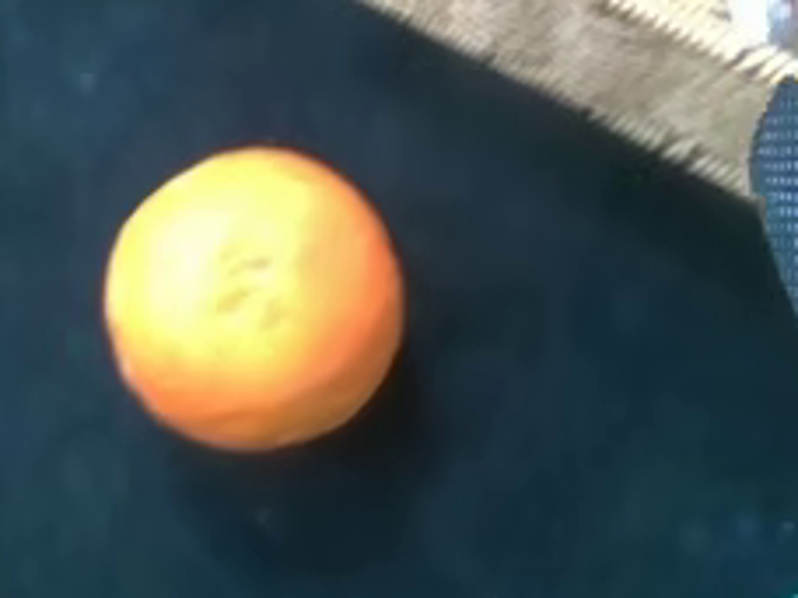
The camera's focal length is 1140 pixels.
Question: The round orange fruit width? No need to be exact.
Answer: 7 cm.

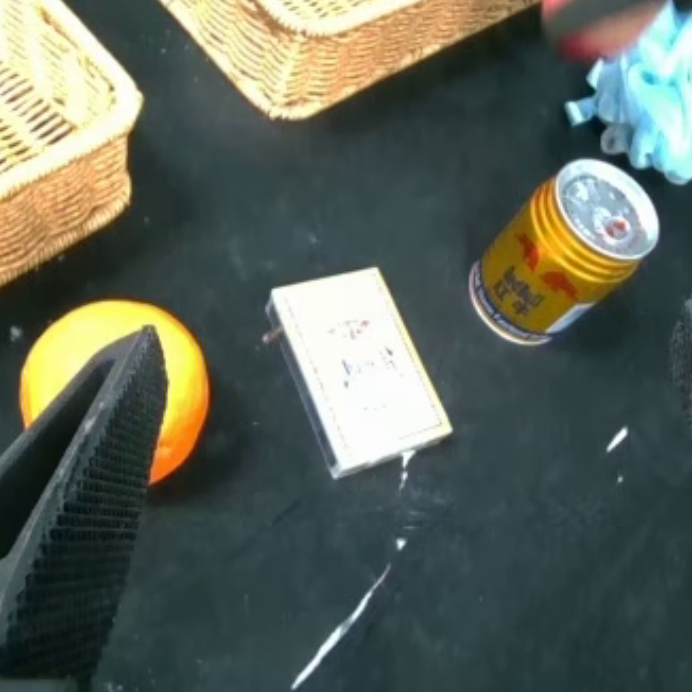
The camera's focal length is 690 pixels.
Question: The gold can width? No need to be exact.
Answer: 6 cm.

